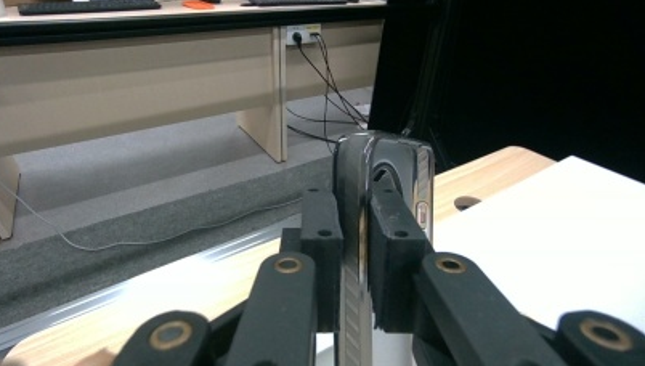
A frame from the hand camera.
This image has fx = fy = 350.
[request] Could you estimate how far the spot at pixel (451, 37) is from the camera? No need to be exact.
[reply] about 1.3 m
